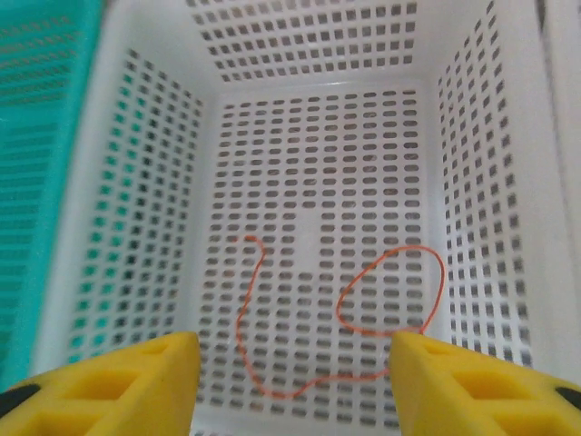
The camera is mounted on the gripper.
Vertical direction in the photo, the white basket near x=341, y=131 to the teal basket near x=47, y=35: up.
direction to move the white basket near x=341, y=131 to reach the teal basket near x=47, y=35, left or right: left
